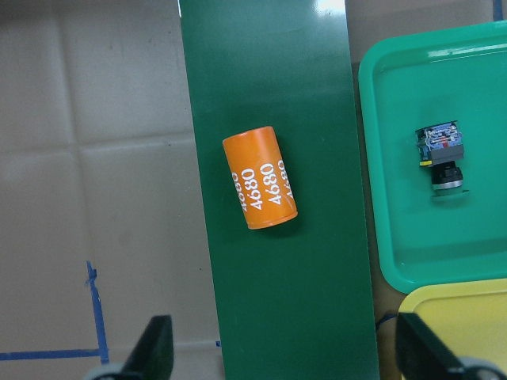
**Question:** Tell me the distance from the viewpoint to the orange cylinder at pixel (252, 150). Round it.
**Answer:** 12 in

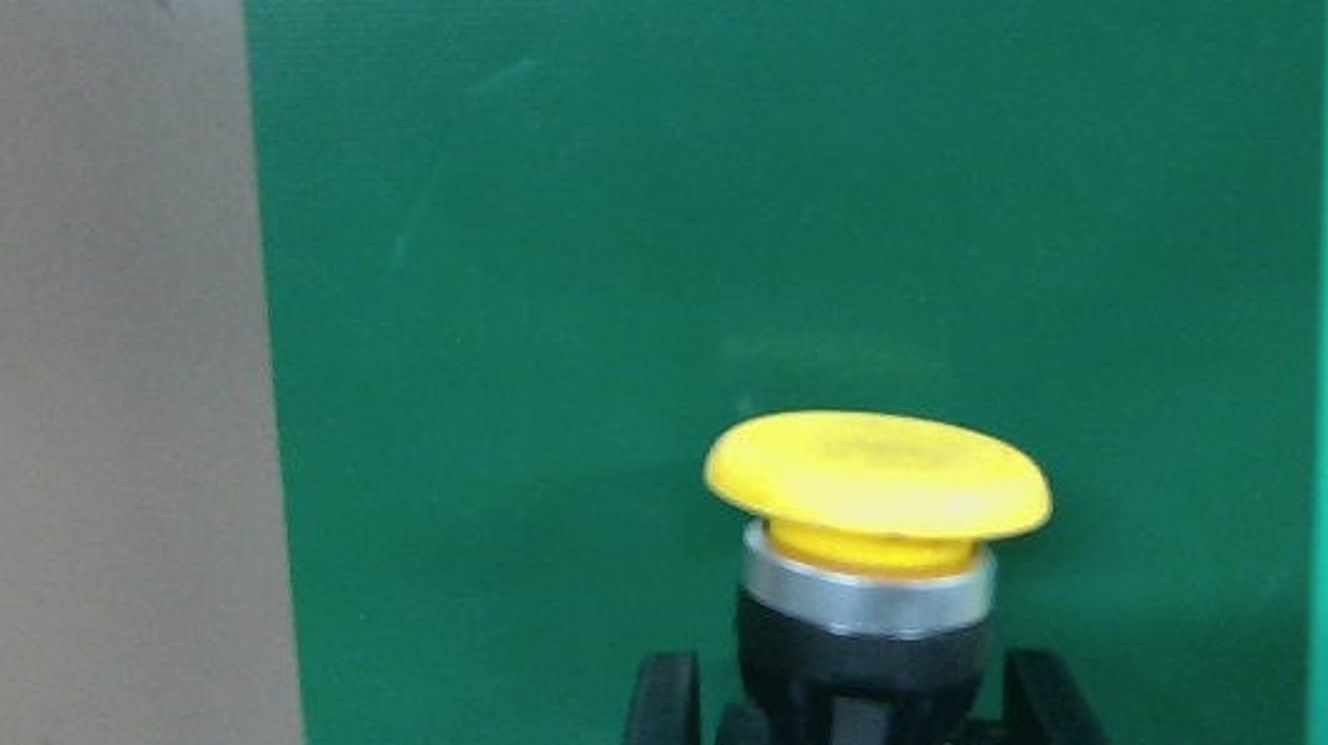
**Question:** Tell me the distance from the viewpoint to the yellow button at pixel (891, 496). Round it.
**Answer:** 5 in

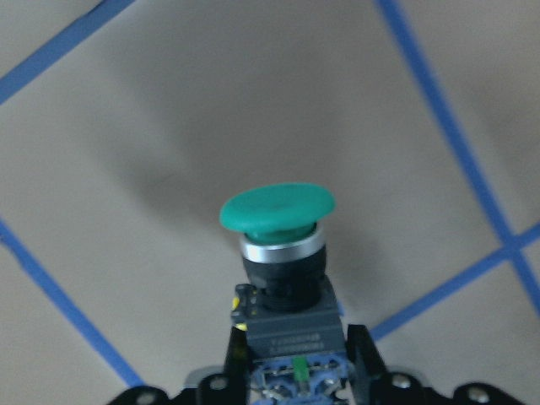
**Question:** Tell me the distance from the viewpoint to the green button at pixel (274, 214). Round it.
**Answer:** 6 in

